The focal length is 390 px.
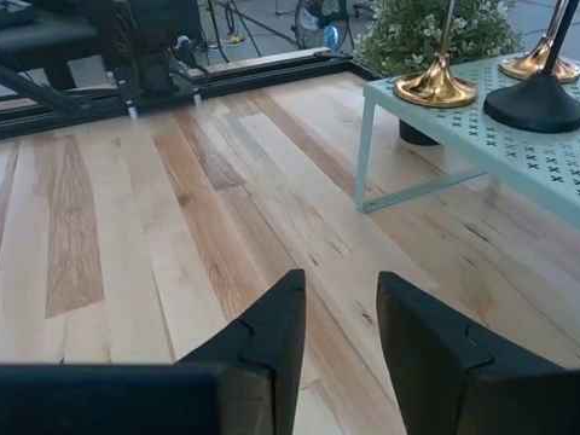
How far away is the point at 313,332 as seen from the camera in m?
0.299

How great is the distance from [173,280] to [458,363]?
1.051 ft

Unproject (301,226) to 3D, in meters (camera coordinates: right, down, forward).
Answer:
(0.012, 0.009, 0.402)

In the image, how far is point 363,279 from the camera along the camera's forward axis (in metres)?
0.339

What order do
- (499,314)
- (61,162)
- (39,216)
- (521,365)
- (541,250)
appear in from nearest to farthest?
(521,365), (499,314), (541,250), (39,216), (61,162)

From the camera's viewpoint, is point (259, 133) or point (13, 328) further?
point (259, 133)

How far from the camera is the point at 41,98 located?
1.954 feet

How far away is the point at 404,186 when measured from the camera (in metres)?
0.448

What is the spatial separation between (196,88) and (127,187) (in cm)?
26.7

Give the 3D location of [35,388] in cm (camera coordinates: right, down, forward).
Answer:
(-2.3, 1.6, 3.7)

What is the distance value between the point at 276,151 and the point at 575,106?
0.343m

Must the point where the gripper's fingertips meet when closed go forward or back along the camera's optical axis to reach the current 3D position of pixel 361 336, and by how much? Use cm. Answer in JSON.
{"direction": "forward", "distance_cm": 18.5}

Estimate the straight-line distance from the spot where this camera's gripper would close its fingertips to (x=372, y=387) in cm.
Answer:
18.4

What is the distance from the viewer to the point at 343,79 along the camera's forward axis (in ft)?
2.422

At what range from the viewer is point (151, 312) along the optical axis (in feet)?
1.065

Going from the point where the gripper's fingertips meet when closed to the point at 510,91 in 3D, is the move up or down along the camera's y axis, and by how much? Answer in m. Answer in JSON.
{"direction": "up", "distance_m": 0.111}

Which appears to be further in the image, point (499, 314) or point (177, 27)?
point (177, 27)

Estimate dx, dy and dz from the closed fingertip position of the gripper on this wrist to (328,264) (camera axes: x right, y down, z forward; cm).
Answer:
(2.0, 2.3, 24.8)

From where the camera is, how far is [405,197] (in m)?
0.428

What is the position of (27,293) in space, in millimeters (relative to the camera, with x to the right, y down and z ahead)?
(-230, 66, 350)

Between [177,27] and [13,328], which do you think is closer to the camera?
[13,328]

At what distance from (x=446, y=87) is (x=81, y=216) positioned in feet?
1.264

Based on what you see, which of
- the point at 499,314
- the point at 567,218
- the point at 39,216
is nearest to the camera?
the point at 567,218

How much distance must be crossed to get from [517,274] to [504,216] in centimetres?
8.2

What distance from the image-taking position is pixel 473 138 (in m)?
0.254

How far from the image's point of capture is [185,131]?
1.942 feet

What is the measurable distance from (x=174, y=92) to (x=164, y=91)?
16 millimetres
